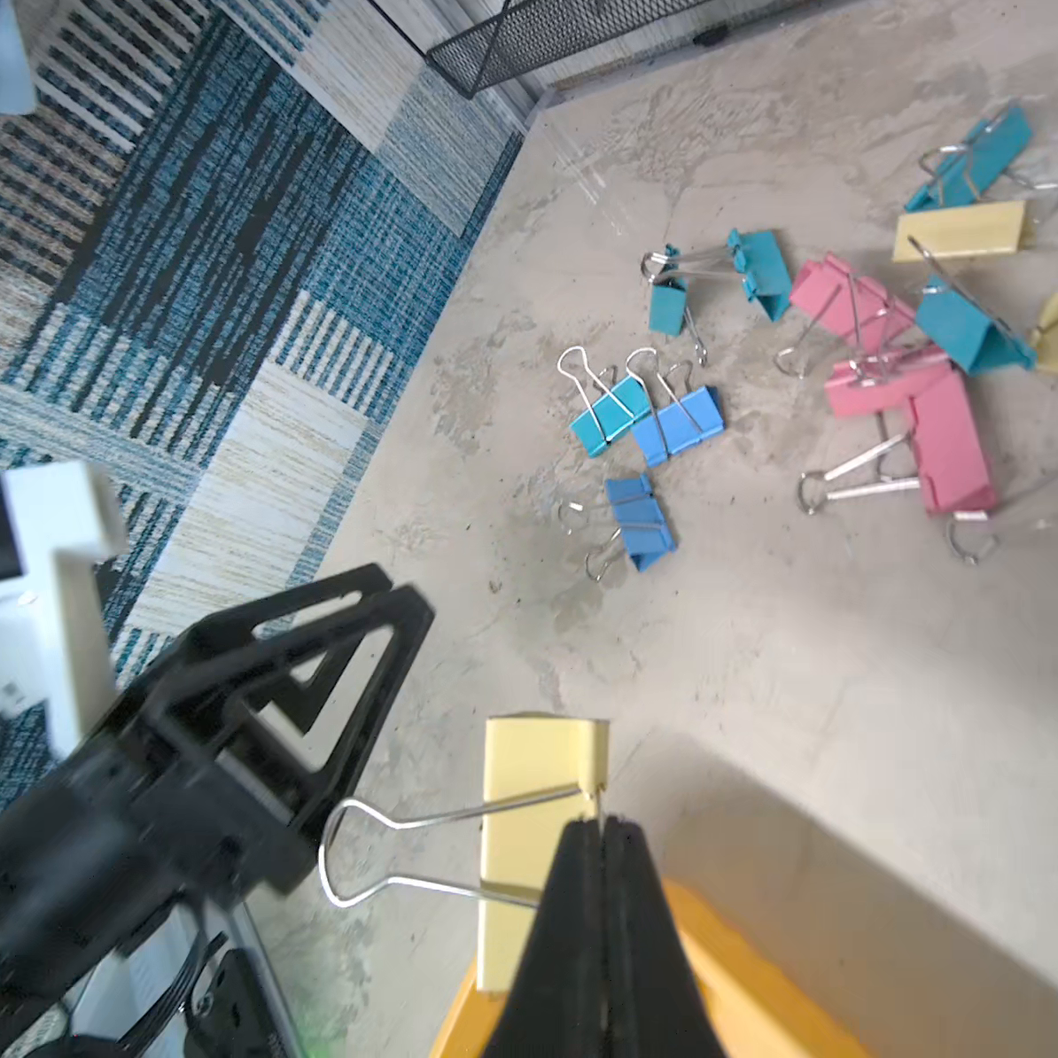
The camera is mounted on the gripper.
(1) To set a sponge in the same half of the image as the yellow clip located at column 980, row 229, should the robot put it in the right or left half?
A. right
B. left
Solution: A
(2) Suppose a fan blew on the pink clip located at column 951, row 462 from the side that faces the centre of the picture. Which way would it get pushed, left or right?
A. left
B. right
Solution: B
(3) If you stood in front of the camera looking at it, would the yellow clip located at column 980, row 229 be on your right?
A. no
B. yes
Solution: A
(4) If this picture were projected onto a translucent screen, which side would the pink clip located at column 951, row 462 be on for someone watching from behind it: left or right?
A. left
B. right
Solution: A
